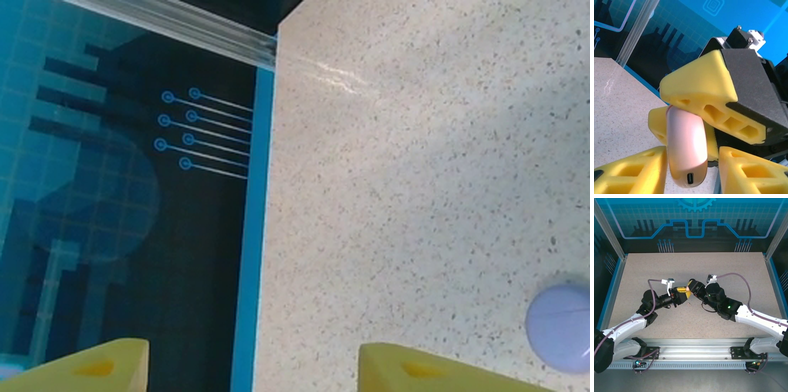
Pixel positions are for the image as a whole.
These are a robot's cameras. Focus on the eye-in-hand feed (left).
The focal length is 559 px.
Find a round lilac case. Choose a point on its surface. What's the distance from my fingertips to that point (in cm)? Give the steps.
Where the fingertips would meet: at (260, 368), depth ≈ 9.3 cm
Round lilac case: at (571, 327), depth ≈ 30.8 cm
Ahead = object depth − fingertip depth = 30.8 − 9.3 = 21.5 cm
Right of the fingertips ≈ 17.7 cm
Down from the fingertips ≈ 5.8 cm
Total distance = √(ahead² + right² + down²) = √(21.5² + 17.7² + 5.8²) = 28.4 cm
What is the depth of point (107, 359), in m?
0.082
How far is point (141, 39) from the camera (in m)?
0.807
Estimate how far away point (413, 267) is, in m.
0.456
